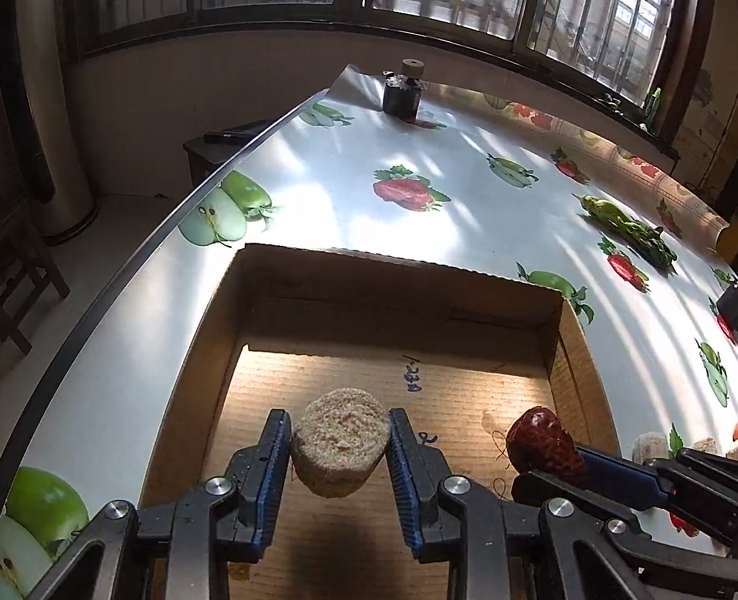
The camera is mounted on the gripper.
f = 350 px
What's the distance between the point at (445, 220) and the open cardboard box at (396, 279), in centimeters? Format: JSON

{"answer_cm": 13.1}

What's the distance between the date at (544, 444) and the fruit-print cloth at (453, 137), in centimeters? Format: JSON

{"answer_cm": 47.0}

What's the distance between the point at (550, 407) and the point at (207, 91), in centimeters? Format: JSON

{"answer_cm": 146.2}

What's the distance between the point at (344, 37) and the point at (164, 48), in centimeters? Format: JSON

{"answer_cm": 72.2}

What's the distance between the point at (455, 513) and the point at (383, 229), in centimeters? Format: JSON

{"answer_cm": 23.3}

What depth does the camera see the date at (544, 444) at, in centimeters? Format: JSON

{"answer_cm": 11.4}

